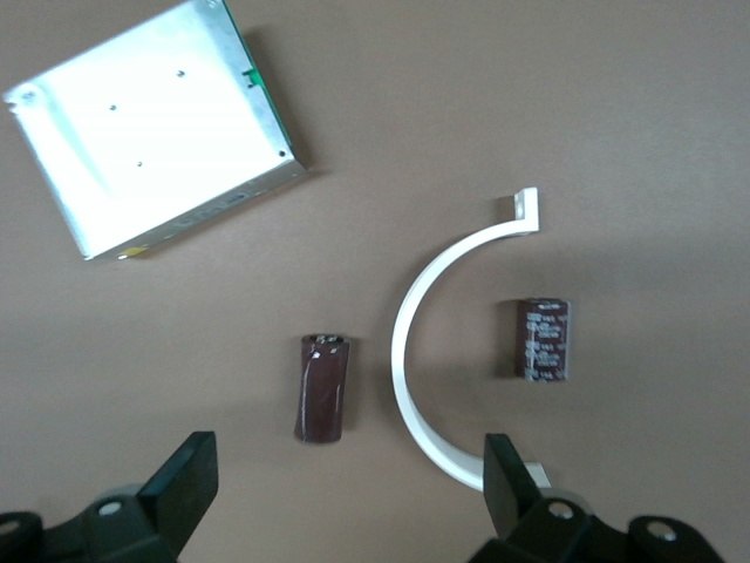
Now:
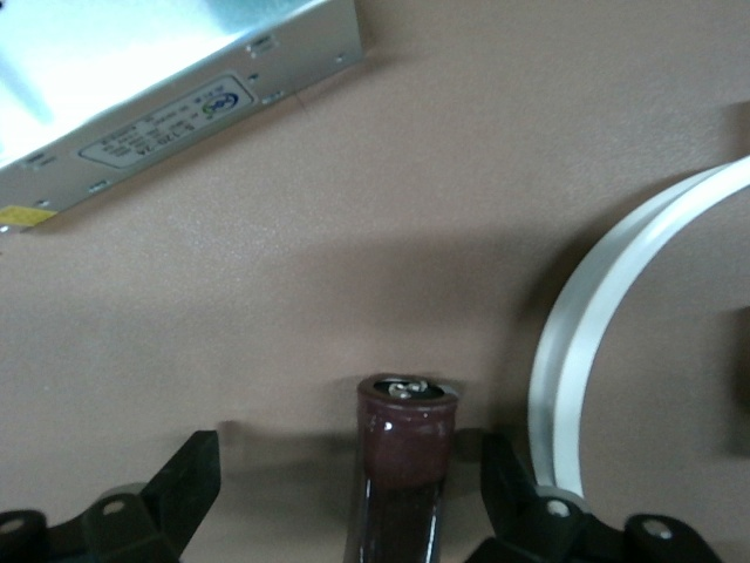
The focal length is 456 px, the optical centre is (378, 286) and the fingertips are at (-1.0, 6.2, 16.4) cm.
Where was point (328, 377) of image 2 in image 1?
[289, 335]
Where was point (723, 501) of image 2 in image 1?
[496, 403]
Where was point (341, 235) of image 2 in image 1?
[296, 261]
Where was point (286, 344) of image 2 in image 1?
[267, 318]
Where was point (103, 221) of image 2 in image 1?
[172, 252]
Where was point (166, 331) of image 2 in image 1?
[204, 311]
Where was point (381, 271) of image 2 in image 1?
[316, 280]
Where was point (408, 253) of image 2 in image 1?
[330, 270]
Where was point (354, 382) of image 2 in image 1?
[301, 338]
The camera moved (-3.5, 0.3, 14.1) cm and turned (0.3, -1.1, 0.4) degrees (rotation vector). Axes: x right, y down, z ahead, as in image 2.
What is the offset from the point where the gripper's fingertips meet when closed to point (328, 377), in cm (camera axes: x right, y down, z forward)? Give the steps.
In image 1: (289, 335)
Lens distortion: small
Without the rotation = (289, 335) rotated by (-0.3, 1.1, -0.4) degrees = (298, 338)
Disparity in y = 338 - 377 = -39 px
Pixels from centre = 338 - 286 = 52 px
Depth = (focal length × move down - pixels from centre × move ahead) / disparity = (456 × 0.3 - 52 × 14.1) / (-39) = (136.8 - 733.2) / (-39) = -596.4 / (-39) = 15.3 cm
Right of the camera = (x - centre x) × depth / focal length = (328 - 378) × 15.3 / 456 = -1.7 cm
Down from the camera = (y - centre y) × depth / focal length = (377 - 286) × 15.3 / 456 = 3.1 cm
From the fingertips = (right, down, depth) - fingertips = (-1.7, 3.1, 15.3) - (-1.0, 6.2, 16.4) = (-0.7, -3.1, -1.1) cm
Is that point where the fingertips would close? no
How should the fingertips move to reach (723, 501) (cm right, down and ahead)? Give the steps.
In image 1: (496, 403)
Lens distortion: small
Without the rotation = (496, 403) rotated by (-0.3, 1.1, -0.4) degrees = (506, 405)
Disparity in x = 506 - 723 = -217 px
Pixels from centre = 506 - 378 = 128 px
Depth = (focal length × move right - pixels from centre × move ahead) / disparity = (456 × (-3.5) - 128 × 14.1) / (-217) = (-1596 - 1804.8) / (-217) = -3400.8 / (-217) = 15.7 cm
Right of the camera ≈ 12.0 cm
Down from the camera ≈ 7.5 cm
From the fingertips = (right, down, depth) - fingertips = (12.0, 7.5, 15.7) - (-1.0, 6.2, 16.4) = (13.0, 1.3, -0.7) cm
Is that point where the fingertips would close? no
